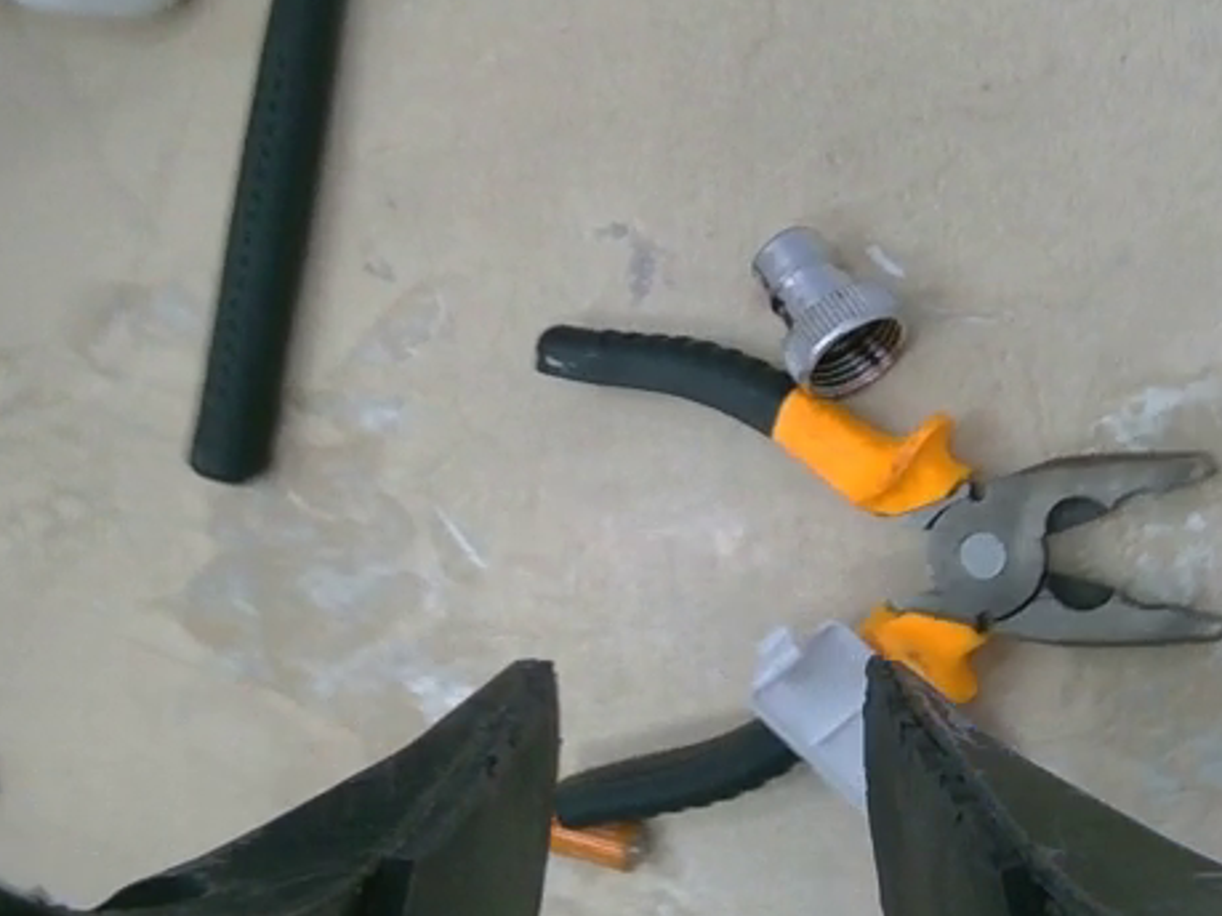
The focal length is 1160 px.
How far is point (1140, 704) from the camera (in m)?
0.203
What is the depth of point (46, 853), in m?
0.323
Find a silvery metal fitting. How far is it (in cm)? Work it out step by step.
Location: (837, 310)
Edges: (805, 226), (859, 388)
Size in the image = sqrt((859 - 805)^2 + (388 - 226)^2) = 171 px
True size: about 3.2 cm
Depth = focal length * true size / size in the image = 1160 * 3.2 / 171 = 21.7 cm
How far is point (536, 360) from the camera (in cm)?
24.3
